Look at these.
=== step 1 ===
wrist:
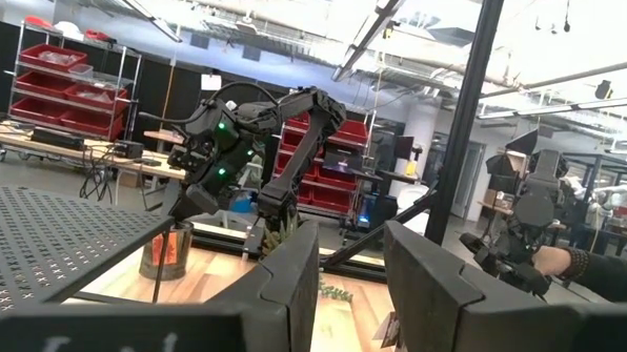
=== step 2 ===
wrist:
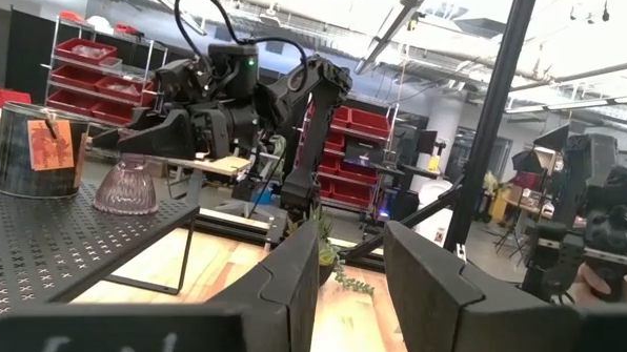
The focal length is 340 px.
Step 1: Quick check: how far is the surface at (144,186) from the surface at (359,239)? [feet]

About 9.9 feet

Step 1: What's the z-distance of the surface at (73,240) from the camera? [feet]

About 1.1 feet

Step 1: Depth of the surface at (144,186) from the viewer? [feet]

About 10.8 feet

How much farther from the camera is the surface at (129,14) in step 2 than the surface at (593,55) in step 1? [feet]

3.2 feet

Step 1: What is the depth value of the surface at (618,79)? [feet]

About 12.7 feet

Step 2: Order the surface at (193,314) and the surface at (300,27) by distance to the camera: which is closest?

The surface at (193,314)

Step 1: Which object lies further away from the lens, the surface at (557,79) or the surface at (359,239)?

The surface at (557,79)

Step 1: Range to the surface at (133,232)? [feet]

About 1.3 feet

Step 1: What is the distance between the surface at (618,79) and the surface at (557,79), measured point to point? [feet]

About 2.1 feet

